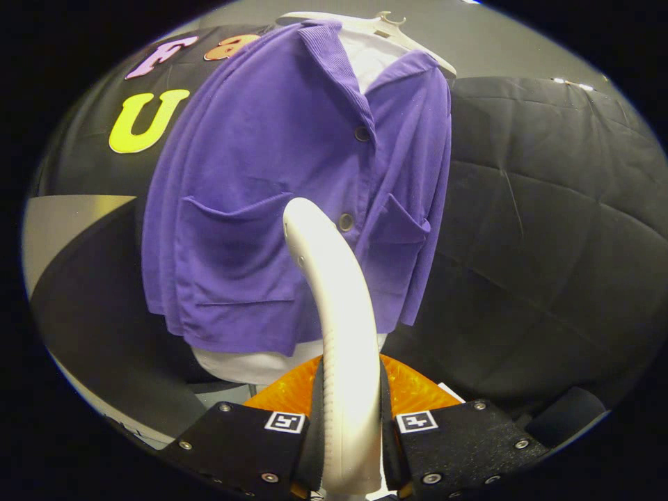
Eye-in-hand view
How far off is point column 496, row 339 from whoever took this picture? 47.3 cm.
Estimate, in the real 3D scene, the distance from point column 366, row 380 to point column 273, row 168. 17.8 cm.
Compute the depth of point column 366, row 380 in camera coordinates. 9.2 cm.
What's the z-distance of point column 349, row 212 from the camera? 20.4 cm.
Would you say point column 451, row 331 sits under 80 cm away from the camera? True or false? True.
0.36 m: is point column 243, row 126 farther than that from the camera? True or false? False.
